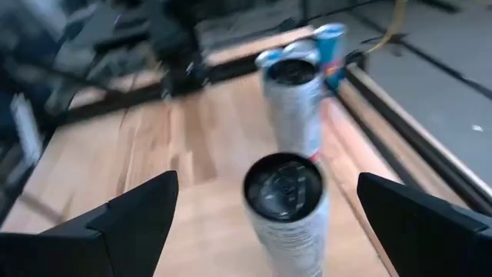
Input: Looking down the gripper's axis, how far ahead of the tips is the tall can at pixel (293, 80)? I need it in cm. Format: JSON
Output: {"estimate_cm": 16.4}
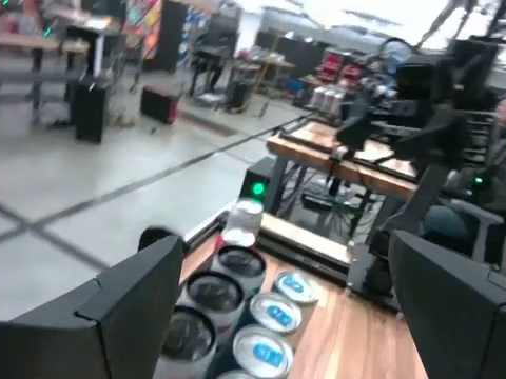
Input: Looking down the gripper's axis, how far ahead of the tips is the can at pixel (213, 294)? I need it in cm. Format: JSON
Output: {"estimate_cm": 15.9}
